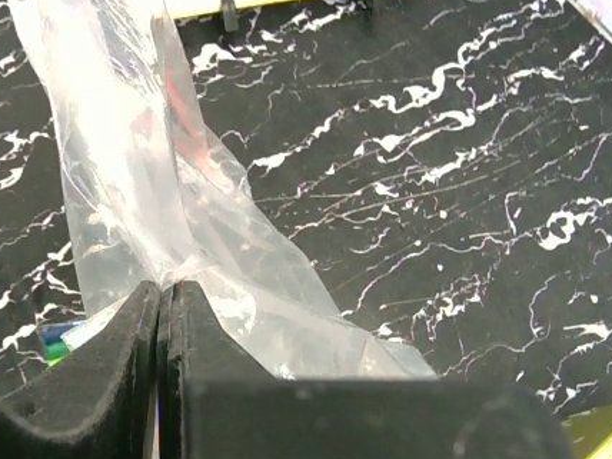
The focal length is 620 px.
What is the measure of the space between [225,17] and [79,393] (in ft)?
1.77

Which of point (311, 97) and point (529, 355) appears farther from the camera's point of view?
point (311, 97)

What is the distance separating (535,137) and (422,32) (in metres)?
0.15

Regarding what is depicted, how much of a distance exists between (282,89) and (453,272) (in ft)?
0.73

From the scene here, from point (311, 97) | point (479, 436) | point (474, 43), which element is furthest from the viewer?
point (474, 43)

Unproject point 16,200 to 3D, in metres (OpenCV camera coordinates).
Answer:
(-0.253, -0.025, 0.509)

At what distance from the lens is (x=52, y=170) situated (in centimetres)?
52.3

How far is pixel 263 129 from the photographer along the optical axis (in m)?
0.57

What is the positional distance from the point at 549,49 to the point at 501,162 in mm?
141

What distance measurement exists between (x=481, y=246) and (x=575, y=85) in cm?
19.9

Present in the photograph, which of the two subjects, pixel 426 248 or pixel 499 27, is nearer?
pixel 426 248

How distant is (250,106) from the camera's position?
575 mm

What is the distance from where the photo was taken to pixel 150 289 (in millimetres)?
134

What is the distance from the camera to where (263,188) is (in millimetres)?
548

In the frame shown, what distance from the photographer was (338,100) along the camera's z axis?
0.59 meters

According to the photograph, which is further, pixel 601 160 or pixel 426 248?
pixel 601 160

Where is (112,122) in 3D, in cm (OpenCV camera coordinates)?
(-5.5, -3.0, 16.9)

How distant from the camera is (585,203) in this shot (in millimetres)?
586

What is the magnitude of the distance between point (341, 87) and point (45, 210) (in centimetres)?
29.5

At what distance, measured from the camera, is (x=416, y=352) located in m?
0.51

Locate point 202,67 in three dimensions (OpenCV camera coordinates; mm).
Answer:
(-100, -155, 583)

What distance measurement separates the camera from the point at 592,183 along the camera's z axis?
1.950 ft

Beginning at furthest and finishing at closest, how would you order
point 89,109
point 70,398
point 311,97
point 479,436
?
point 311,97 > point 89,109 > point 70,398 > point 479,436
